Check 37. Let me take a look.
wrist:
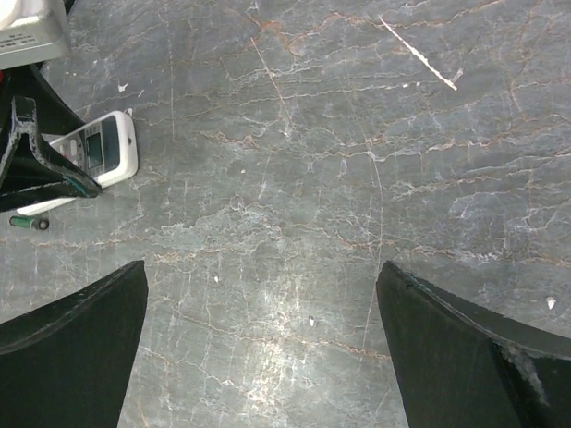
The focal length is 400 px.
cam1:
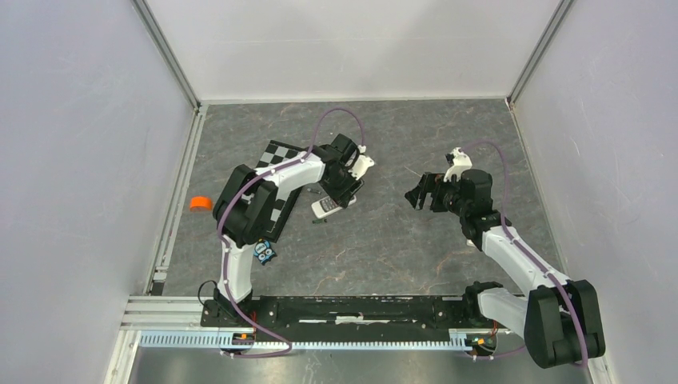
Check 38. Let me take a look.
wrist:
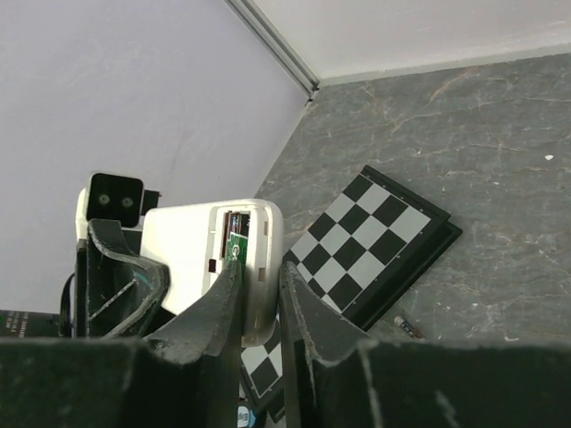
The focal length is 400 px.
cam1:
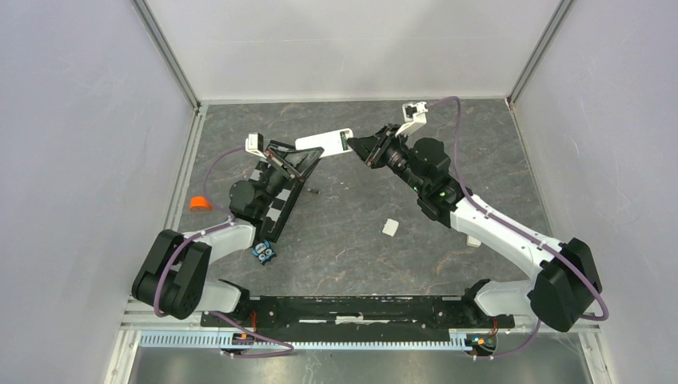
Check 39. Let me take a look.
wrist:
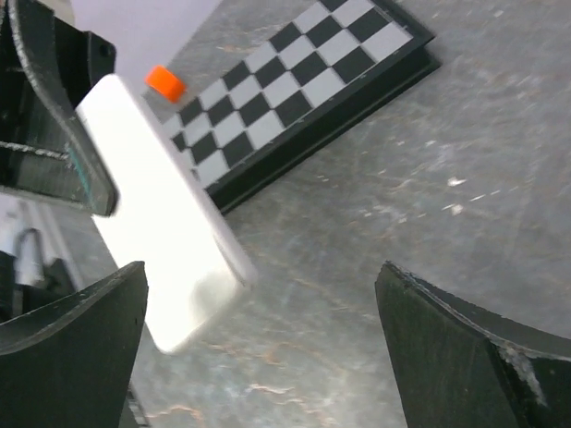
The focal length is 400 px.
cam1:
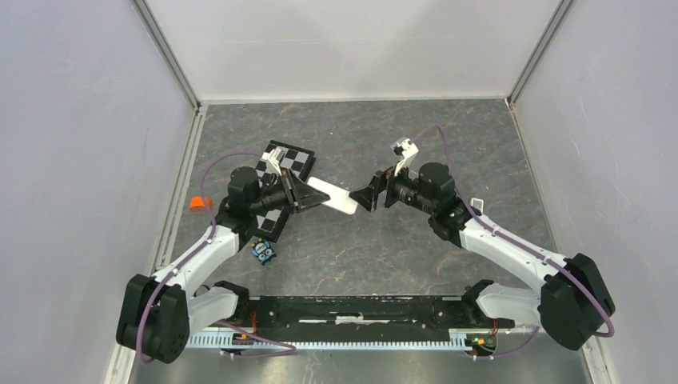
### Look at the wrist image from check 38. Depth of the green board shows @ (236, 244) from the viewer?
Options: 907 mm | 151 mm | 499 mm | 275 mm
151 mm

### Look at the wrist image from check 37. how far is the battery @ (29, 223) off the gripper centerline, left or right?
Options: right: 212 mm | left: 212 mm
left: 212 mm

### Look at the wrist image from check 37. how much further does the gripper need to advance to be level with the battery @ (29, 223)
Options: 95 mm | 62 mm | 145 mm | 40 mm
145 mm

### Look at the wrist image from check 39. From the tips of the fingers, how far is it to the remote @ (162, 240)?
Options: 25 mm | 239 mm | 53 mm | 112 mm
53 mm

